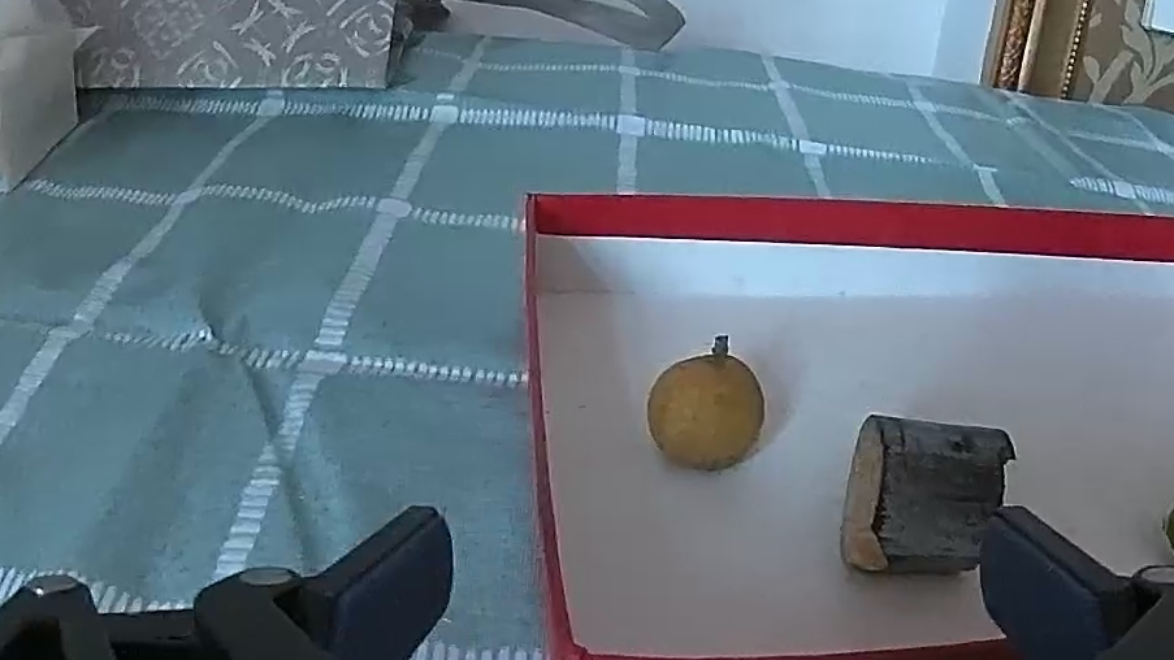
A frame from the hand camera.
Width of the small tan fruit please.
Options: 3.0 centimeters | 7.6 centimeters | 4.8 centimeters | 1.9 centimeters
3.0 centimeters
